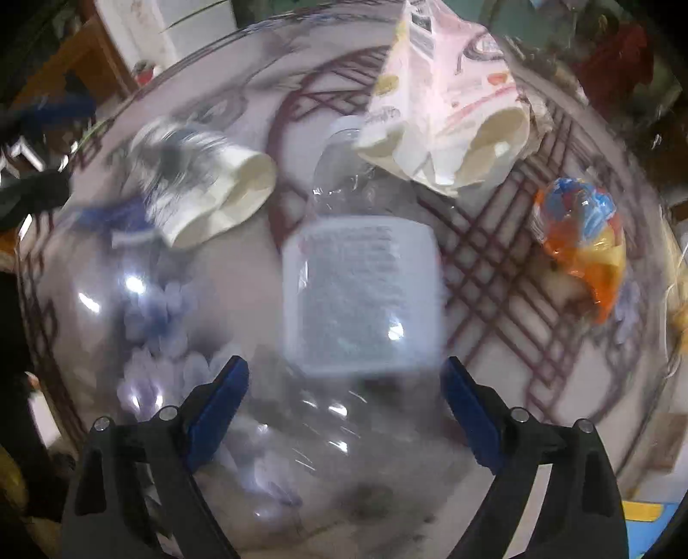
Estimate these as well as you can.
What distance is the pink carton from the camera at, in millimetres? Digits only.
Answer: 89
